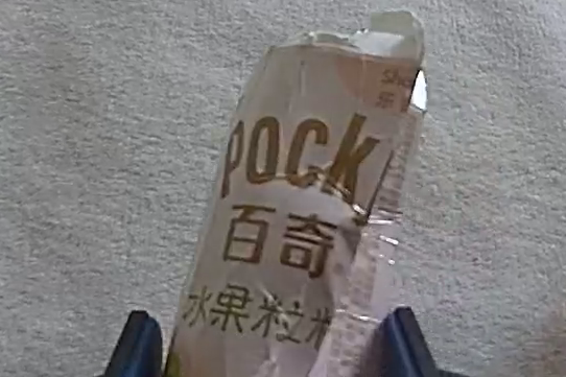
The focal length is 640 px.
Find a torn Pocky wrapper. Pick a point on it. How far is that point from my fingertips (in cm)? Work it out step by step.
Where the fingertips would meet: pixel (272, 337), depth: about 13.1 cm
Torn Pocky wrapper: pixel (275, 332), depth: about 9.8 cm
Forward = object depth - fingertip depth = 9.8 - 13.1 = -3.3 cm
Right of the fingertips: about 0.0 cm
Down from the fingertips: about -0.9 cm
Distance = sqrt(forward^2 + right^2 + down^2) = sqrt((-3.3)^2 + 0.0^2 + (-0.9)^2) = 3.4 cm
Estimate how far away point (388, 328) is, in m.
0.110
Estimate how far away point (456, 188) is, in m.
0.194
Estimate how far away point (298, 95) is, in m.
0.114
